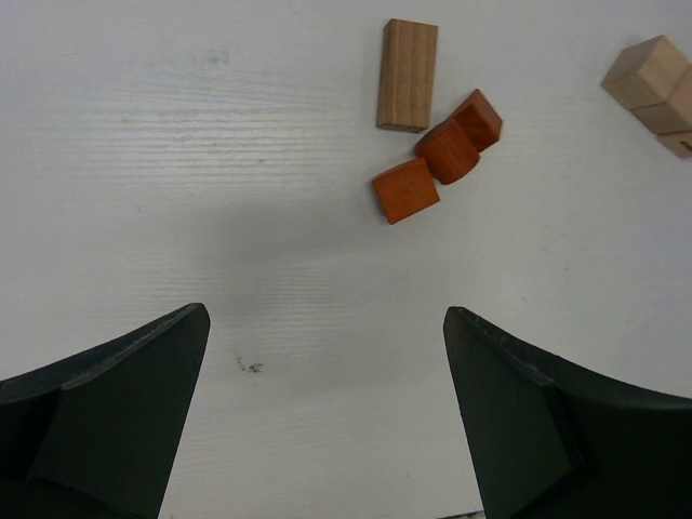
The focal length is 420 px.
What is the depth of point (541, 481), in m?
0.079
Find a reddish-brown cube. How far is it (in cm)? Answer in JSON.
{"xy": [404, 188], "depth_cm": 25.4}
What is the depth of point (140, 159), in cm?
23.7
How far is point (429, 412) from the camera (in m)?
0.306
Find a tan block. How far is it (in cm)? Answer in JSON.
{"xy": [647, 70], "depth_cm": 26.2}
